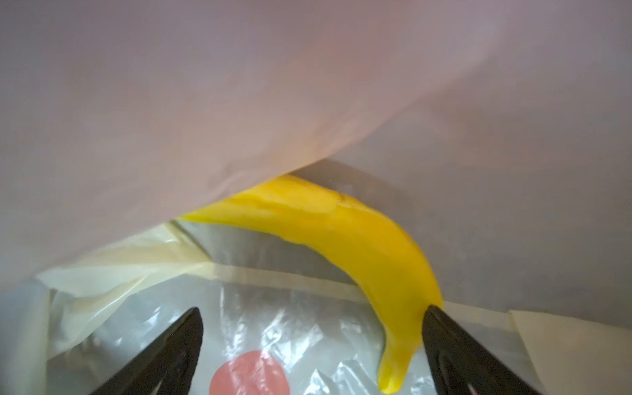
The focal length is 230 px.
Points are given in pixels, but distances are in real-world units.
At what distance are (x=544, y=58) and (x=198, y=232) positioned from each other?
0.689 feet

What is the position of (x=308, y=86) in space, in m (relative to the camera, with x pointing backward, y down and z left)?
(-0.127, -0.058, 0.005)

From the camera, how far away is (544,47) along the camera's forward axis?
12.8 centimetres

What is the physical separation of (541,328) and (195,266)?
190 millimetres

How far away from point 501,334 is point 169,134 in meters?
0.209

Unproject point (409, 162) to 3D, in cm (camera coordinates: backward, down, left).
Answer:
(-12.8, -1.8, -5.1)

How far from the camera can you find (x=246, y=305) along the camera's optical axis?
12.7 centimetres

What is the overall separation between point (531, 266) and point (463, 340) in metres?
0.089

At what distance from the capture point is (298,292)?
12.8 cm

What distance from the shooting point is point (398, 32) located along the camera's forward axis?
0.127 metres

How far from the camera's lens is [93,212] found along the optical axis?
0.126 m

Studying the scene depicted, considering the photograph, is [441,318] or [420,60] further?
[420,60]

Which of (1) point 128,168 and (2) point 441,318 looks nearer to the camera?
(2) point 441,318

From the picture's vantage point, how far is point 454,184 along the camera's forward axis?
128mm

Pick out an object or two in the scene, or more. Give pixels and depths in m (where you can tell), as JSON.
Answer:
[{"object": "yellow banana", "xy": [340, 239]}, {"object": "plastic bag", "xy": [234, 97], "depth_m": 0.126}]

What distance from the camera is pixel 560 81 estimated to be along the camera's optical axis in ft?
0.420

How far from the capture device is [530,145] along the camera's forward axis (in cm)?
12.8
